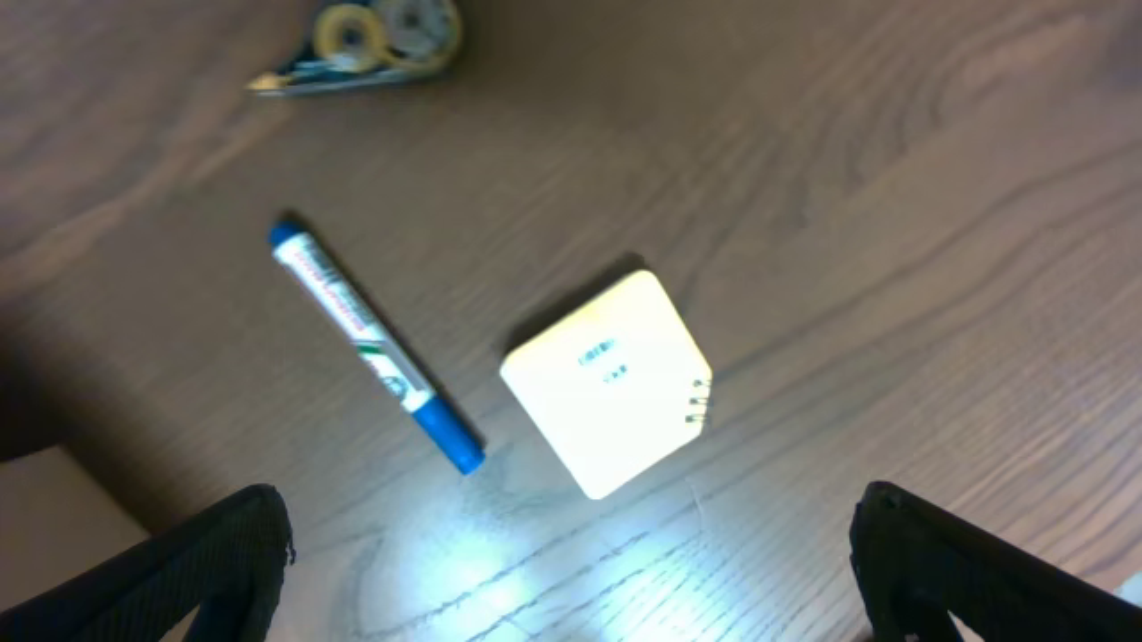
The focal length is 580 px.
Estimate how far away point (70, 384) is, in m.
0.258
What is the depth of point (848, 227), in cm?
28.9
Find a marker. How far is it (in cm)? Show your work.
Location: (298, 255)
Edges: (276, 227), (479, 464)
Apparent span = sqrt((479 - 276)^2 + (464 - 227)^2) = 312 px
True span: about 13.8 cm
Depth = focal length * true span / apparent span = 580 * 13.8 / 312 = 25.7 cm
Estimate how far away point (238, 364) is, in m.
0.265
